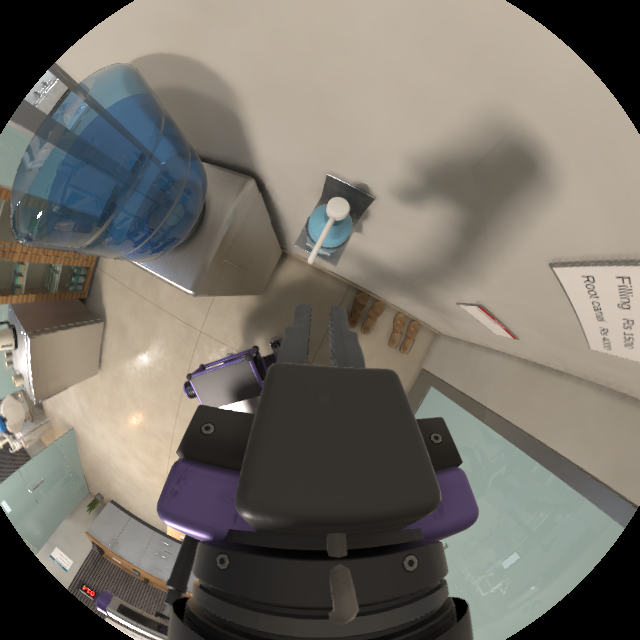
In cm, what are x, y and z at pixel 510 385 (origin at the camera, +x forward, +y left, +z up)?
(77.6, -93.2, -32.1)

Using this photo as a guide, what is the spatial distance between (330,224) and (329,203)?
3.0 centimetres

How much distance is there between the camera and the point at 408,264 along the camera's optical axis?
60.6 centimetres

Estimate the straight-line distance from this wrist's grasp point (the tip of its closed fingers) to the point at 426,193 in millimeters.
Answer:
266

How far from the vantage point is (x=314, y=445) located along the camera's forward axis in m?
0.03

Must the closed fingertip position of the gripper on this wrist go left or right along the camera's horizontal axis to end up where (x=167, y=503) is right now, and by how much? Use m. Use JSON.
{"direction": "left", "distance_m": 0.034}

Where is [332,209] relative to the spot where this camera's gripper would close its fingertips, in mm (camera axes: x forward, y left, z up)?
(109, -17, 146)

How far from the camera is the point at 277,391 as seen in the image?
4.1 centimetres

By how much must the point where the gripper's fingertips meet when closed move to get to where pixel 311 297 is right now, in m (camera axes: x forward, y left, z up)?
(1.291, 0.056, 0.144)

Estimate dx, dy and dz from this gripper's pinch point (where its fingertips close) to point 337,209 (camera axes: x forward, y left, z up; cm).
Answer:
(10.9, -2.4, 14.7)

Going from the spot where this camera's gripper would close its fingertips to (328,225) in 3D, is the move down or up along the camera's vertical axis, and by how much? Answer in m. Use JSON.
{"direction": "up", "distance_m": 0.125}

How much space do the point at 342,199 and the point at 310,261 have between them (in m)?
0.10

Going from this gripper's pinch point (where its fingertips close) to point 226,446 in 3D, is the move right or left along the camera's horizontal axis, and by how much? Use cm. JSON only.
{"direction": "left", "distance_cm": 2.5}

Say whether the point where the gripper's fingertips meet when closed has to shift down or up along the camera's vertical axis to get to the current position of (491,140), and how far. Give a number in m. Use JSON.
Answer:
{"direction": "up", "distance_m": 0.172}

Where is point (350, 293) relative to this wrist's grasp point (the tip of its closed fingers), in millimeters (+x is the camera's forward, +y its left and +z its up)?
(1312, -205, 174)

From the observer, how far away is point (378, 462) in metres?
0.03

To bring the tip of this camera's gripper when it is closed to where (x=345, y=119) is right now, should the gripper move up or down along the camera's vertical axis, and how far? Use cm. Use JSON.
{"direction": "up", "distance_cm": 24.4}

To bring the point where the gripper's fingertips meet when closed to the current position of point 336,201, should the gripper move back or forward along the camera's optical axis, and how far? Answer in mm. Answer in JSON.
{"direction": "forward", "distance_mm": 108}

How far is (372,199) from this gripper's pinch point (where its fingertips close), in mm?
306
